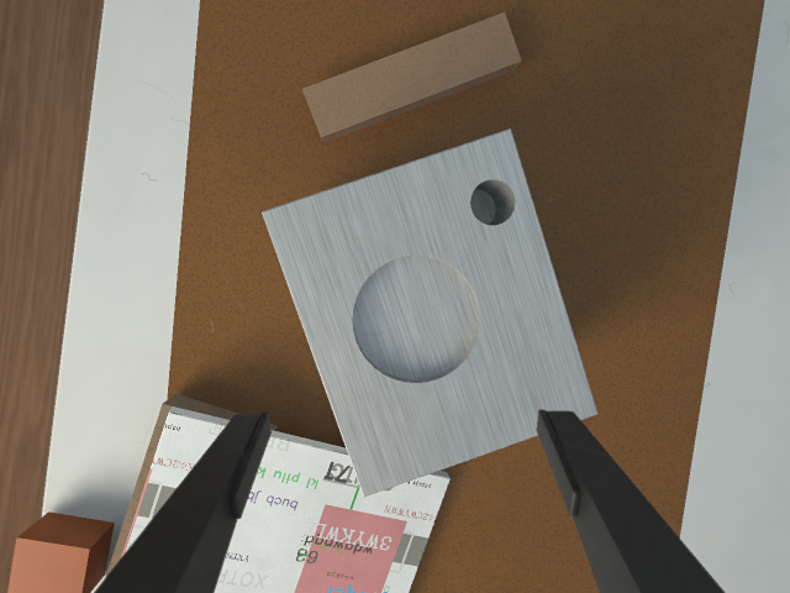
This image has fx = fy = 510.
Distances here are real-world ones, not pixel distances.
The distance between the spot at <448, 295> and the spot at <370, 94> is 10.6cm.
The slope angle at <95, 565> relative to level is 90 degrees.
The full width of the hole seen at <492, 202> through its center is 1.6cm.
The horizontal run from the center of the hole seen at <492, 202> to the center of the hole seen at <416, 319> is 4.8cm.
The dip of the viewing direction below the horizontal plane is 84 degrees.
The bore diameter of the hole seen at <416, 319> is 4.4cm.
